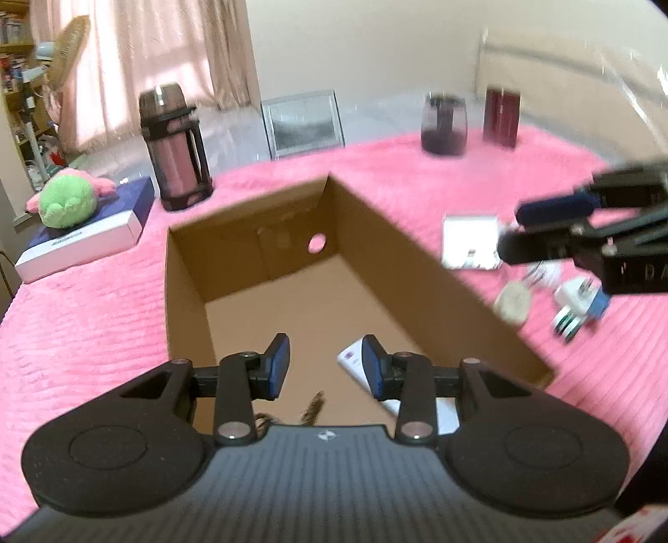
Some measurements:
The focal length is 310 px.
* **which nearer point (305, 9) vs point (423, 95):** point (305, 9)
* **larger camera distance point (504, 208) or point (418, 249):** point (504, 208)
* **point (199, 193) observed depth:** 26 inches
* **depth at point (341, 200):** 15 inches
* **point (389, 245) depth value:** 12 inches
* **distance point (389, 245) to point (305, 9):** 52 inches
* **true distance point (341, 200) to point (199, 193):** 17 inches
